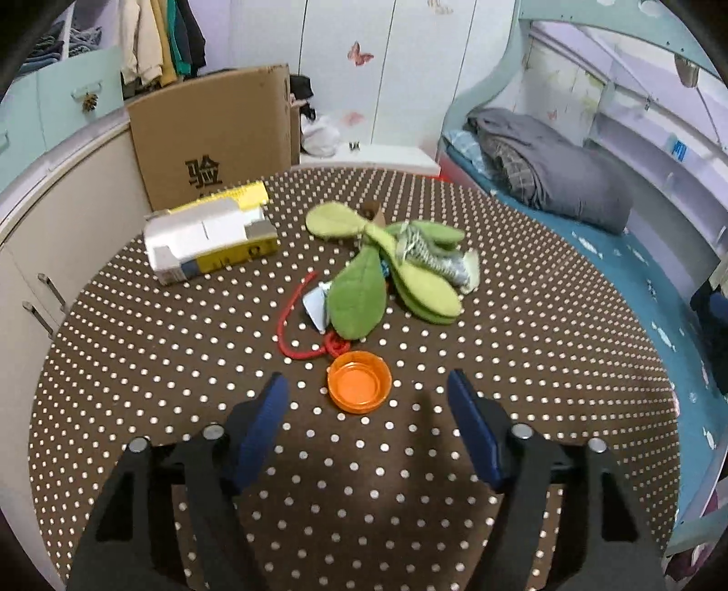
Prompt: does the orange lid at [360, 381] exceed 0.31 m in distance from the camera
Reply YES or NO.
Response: NO

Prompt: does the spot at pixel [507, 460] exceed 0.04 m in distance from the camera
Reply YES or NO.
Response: YES

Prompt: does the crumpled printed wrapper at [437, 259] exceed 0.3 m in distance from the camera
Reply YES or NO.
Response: NO

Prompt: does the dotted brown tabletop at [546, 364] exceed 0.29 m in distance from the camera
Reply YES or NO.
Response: NO

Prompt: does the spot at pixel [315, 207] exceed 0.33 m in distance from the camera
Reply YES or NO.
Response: NO

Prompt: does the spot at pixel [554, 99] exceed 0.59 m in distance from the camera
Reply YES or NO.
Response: YES

